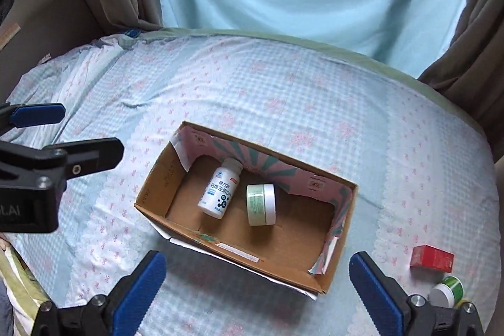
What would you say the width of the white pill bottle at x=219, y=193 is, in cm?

4.6cm.

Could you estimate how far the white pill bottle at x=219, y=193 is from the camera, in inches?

14.3in.

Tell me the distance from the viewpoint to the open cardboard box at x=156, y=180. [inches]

13.5in.

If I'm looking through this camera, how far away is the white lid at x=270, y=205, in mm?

331mm.

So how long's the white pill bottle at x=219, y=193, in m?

0.110m.

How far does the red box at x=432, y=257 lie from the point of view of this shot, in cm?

30.3cm.

